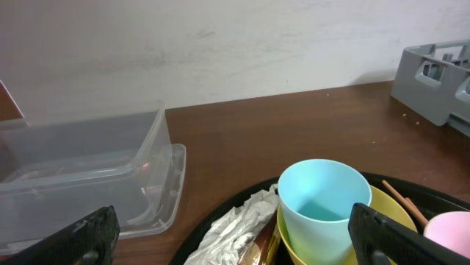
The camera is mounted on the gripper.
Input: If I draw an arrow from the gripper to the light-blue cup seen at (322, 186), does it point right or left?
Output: right
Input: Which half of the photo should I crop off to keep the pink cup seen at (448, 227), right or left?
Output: left
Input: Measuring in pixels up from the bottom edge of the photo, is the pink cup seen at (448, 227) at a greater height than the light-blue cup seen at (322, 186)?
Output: no
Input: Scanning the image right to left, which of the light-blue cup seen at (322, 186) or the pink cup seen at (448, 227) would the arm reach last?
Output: the light-blue cup
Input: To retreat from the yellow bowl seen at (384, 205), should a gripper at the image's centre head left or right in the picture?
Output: left
